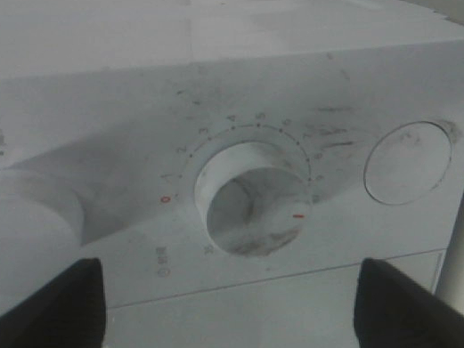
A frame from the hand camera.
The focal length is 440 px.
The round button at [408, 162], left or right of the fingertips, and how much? Right by 2.7 inches.
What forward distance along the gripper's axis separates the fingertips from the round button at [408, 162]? 2.2 inches.
